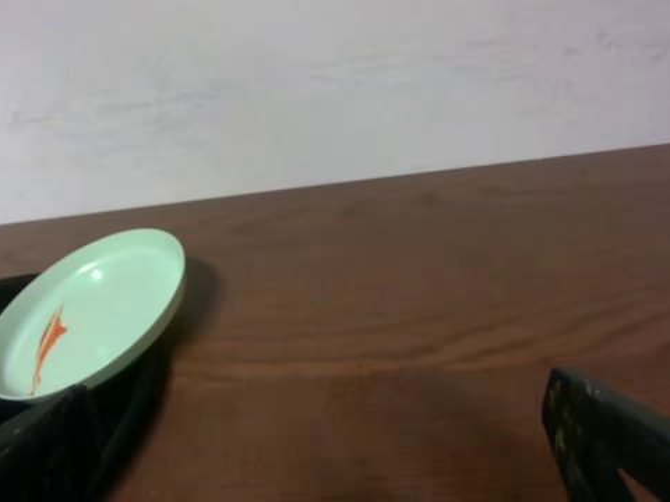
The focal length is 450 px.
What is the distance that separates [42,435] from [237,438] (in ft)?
0.752

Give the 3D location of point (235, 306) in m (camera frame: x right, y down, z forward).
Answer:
(-0.090, 0.050, 0.405)

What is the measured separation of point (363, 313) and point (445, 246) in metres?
0.125

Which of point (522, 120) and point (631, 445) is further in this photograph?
point (522, 120)

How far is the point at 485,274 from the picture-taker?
407 millimetres

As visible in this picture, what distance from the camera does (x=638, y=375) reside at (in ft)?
0.978

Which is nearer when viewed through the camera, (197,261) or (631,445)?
(631,445)

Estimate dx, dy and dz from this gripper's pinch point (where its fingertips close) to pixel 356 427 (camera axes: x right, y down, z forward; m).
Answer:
(0.020, 0.076, 0.191)

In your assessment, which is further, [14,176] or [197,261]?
[14,176]

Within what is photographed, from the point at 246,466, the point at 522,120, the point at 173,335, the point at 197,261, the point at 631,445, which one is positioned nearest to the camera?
the point at 631,445

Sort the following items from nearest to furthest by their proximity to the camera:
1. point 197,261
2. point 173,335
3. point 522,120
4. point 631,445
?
point 631,445 < point 173,335 < point 197,261 < point 522,120

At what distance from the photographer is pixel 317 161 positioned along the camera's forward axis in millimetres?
594

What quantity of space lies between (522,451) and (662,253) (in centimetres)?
25.2

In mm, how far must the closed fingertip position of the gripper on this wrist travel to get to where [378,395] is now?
223

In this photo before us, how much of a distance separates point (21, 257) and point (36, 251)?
0.018 m

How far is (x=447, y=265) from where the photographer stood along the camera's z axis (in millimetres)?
423

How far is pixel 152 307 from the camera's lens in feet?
1.199

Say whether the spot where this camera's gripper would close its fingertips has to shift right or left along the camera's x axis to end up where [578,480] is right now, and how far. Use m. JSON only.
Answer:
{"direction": "right", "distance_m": 0.052}

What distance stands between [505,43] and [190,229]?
1.413 feet

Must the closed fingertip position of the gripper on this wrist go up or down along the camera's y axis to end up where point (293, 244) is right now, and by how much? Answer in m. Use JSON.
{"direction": "up", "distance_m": 0.041}

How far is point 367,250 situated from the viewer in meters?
0.462

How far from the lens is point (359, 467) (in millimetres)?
263

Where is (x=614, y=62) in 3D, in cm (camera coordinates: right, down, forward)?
(32.5, -22.1, 54.4)

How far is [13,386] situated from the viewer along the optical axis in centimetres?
32.9

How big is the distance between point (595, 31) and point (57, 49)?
62.4cm

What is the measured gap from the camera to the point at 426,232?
479 millimetres

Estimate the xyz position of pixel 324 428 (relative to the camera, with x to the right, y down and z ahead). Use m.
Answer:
(-0.007, 0.113, 0.287)
